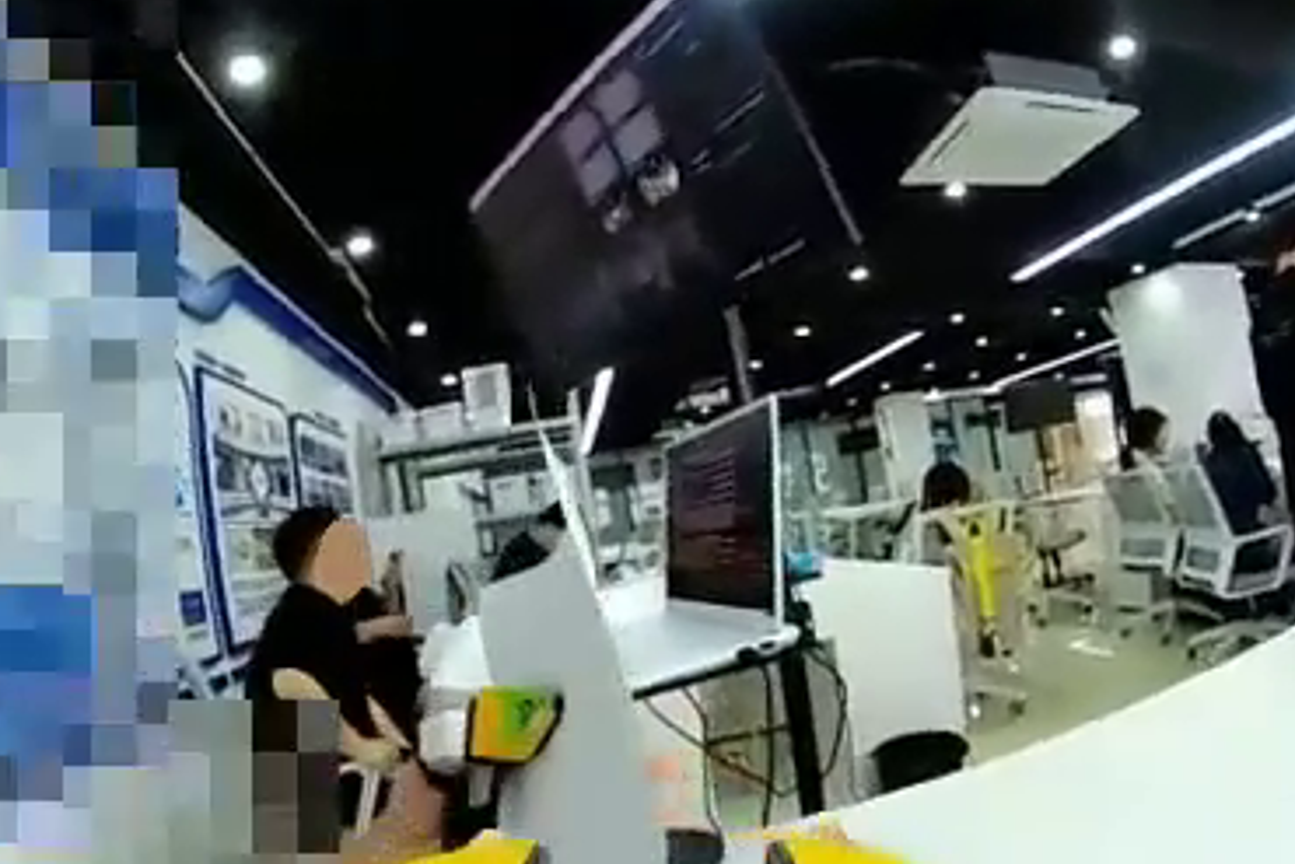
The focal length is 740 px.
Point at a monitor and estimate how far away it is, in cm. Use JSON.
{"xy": [726, 547], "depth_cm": 85.0}
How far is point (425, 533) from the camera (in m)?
4.536
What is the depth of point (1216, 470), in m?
2.359
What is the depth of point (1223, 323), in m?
4.570
